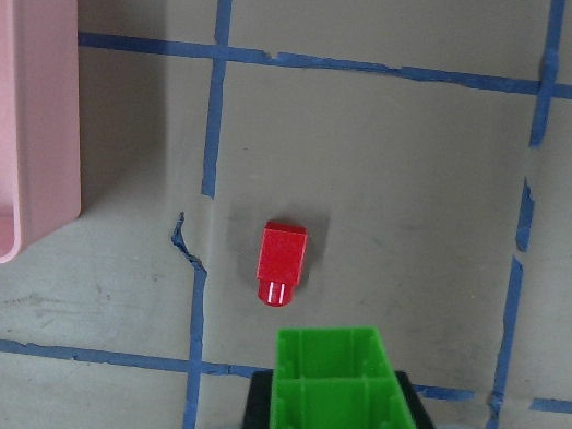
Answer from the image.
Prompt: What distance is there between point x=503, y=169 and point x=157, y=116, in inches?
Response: 10.1 in

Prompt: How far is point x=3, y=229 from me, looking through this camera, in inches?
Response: 13.6 in

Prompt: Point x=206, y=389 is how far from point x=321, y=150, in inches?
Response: 8.2 in

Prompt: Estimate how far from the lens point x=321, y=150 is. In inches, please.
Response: 14.7 in

